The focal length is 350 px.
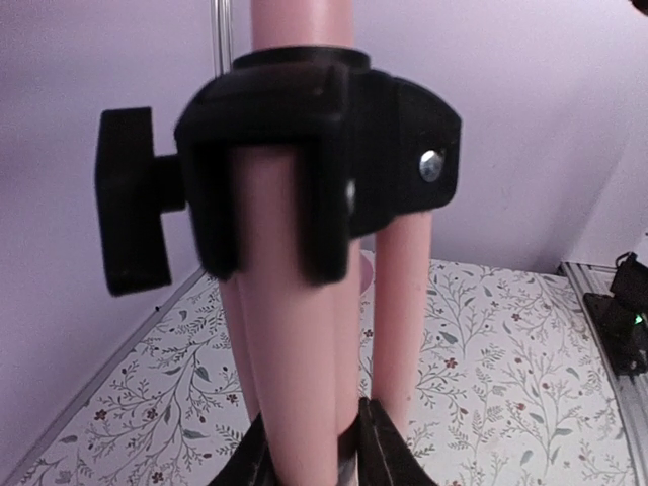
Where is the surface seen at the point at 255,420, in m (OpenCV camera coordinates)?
(-0.017, 0.046, 0.079)

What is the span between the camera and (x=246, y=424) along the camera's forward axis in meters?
0.35

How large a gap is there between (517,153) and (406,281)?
0.62m

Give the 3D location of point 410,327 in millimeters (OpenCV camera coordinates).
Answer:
(22, 22, 81)

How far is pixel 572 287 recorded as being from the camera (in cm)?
54.6

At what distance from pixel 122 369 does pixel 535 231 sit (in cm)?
77.9

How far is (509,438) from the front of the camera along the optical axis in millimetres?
313

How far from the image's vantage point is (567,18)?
16.34 inches

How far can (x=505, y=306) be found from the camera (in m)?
0.52

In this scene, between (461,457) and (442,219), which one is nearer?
(461,457)

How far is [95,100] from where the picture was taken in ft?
1.23

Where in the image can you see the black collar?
(315, 152)

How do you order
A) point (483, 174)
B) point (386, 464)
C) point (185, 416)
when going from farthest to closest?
point (483, 174)
point (185, 416)
point (386, 464)

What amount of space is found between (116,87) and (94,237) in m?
0.22

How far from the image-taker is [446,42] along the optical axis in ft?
1.66

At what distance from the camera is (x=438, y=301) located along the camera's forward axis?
21.37 inches

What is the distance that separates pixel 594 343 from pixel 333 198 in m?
0.60

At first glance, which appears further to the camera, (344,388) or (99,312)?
(99,312)
